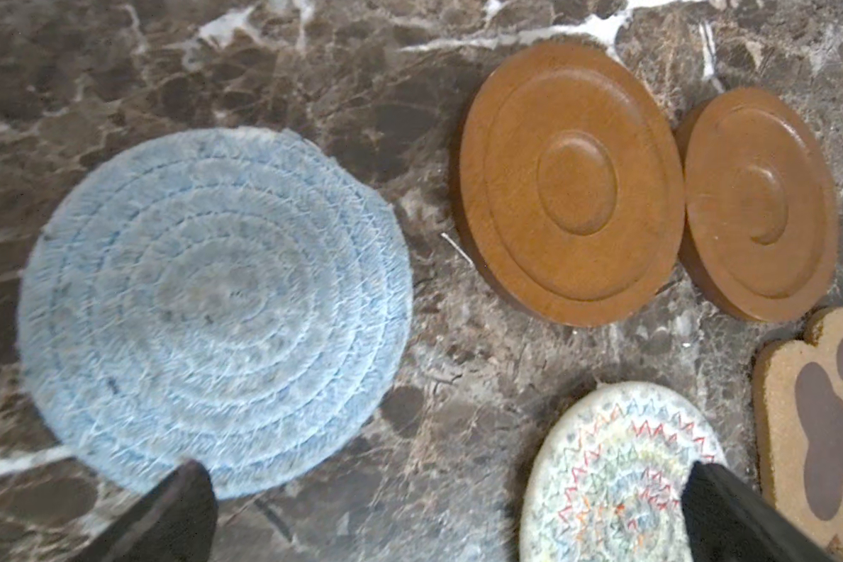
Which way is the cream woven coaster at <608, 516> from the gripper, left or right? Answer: Right
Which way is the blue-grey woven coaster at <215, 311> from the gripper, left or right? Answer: Left
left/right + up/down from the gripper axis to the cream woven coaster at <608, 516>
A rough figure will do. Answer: 6 cm right, then 9 cm down
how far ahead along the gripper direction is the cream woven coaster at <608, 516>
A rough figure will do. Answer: 5 cm
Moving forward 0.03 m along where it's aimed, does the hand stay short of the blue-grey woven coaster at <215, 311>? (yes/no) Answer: Yes
